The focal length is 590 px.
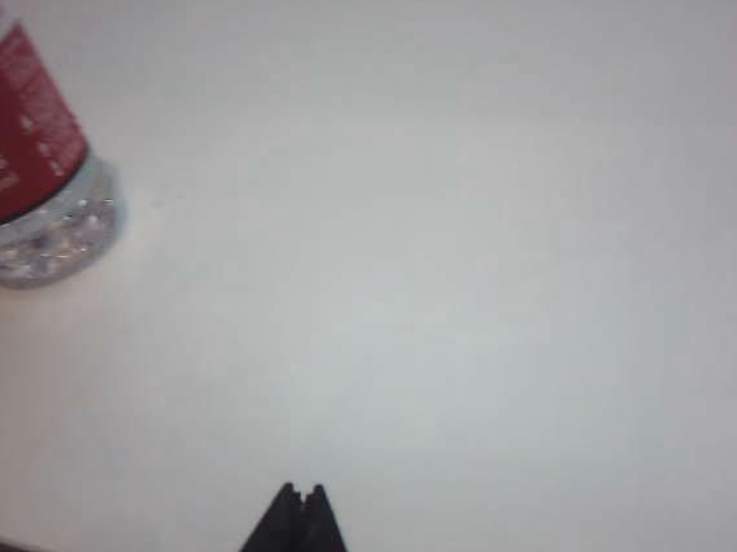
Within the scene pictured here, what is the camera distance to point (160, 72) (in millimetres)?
350

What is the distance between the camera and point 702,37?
29.9 cm

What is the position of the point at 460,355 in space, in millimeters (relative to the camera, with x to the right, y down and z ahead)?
(30, 26, 194)

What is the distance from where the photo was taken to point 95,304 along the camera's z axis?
0.231 metres

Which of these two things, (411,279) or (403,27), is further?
(403,27)

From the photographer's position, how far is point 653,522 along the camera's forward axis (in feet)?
0.502

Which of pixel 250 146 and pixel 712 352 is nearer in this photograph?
pixel 712 352

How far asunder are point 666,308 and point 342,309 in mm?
108

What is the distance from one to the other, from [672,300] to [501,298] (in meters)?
0.055

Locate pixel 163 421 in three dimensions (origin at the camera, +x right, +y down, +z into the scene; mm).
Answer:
(-67, 48, 192)

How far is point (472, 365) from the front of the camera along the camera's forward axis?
0.626ft

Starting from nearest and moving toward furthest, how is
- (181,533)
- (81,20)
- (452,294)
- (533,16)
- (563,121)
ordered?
(181,533) < (452,294) < (563,121) < (533,16) < (81,20)

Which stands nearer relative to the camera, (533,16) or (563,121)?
(563,121)

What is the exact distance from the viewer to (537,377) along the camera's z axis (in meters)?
0.185

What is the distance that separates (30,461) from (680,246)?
9.10 inches

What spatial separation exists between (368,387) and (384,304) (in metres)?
0.034

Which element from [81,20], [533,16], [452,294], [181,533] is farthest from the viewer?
[81,20]

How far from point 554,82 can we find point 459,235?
4.43 inches

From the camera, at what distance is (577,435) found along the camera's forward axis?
0.560ft

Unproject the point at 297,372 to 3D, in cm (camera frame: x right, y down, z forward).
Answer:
(-2.4, 3.2, 19.8)

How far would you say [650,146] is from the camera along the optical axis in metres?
0.249

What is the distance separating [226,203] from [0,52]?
10.0cm

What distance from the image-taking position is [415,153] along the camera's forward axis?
267 millimetres
